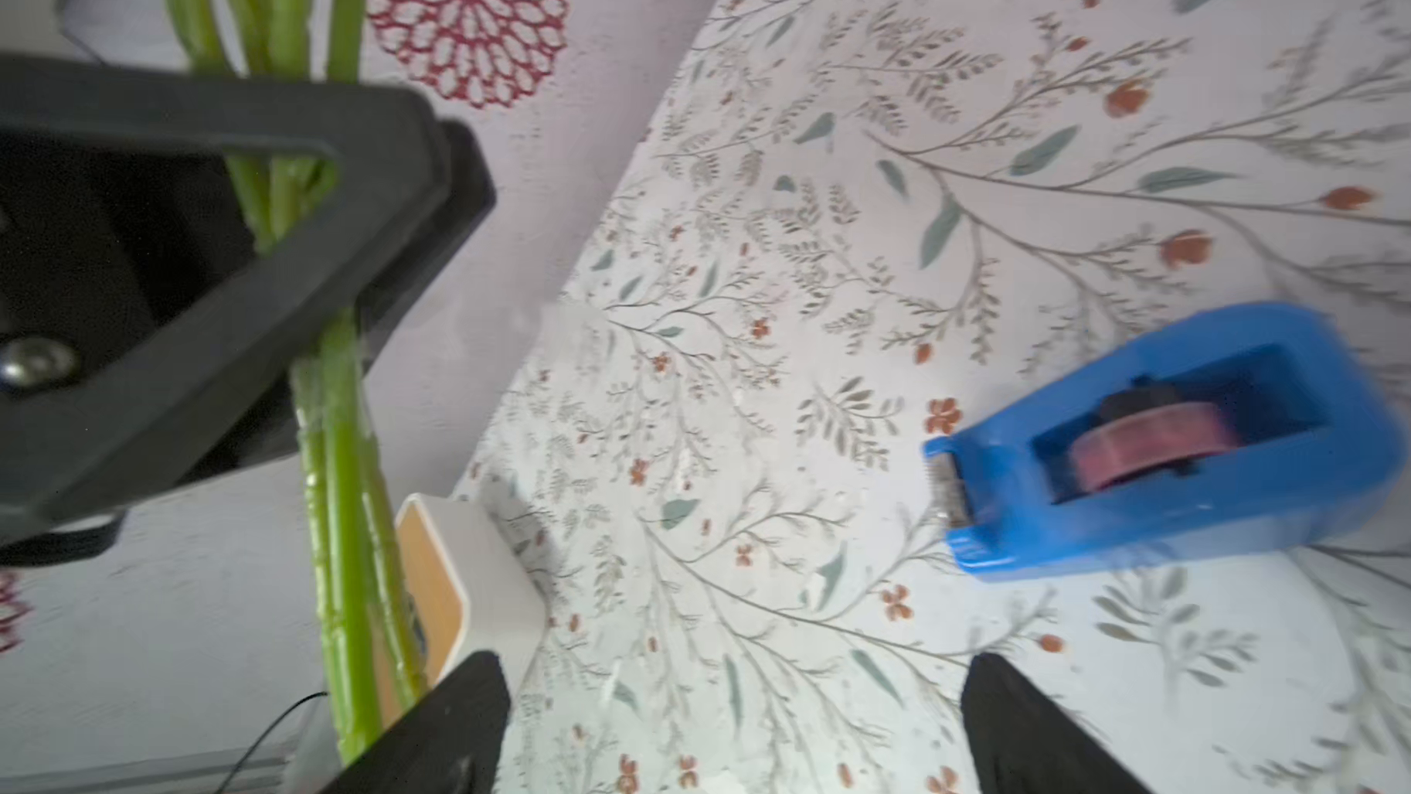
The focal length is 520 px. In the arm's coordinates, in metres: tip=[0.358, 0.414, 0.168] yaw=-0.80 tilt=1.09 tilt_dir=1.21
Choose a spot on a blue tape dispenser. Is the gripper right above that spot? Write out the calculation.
Blue tape dispenser: pixel (1223, 440)
Going straight down, the gripper lands at: (983, 682)
Gap right in the image ~ 0.086 m
Gap up in the image ~ 0.054 m
Image right, in the arm's axes = (cos(yaw), sin(yaw)) = (cos(-0.80), sin(-0.80)) = (0.697, -0.717)
Image up, in the arm's axes = (-sin(yaw), cos(yaw)) = (0.717, 0.697)
Move = gap right * image right + gap up * image up = 0.086 * (0.697, -0.717) + 0.054 * (0.717, 0.697) = (0.099, -0.024) m
Goal = tip + move = (0.358, 0.414) + (0.099, -0.024) = (0.457, 0.390) m
Length of the move = sqrt(0.099**2 + (-0.024)**2) = 0.102 m
Lined up (within 0.02 m)? 0.102 >= 0.02, so no
